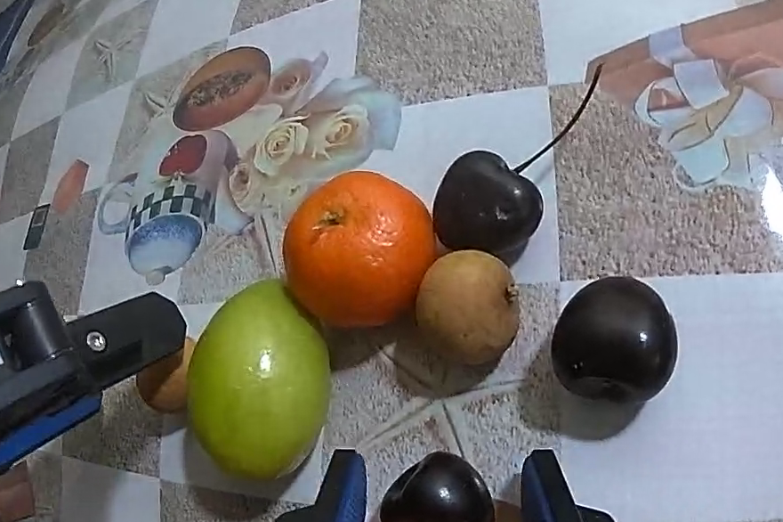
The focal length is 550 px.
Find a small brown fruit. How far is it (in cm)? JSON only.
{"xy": [467, 302], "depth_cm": 12.3}
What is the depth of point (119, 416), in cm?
18.1
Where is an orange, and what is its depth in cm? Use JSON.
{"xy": [359, 246], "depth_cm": 12.5}
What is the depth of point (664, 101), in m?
0.14
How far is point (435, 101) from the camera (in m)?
0.16
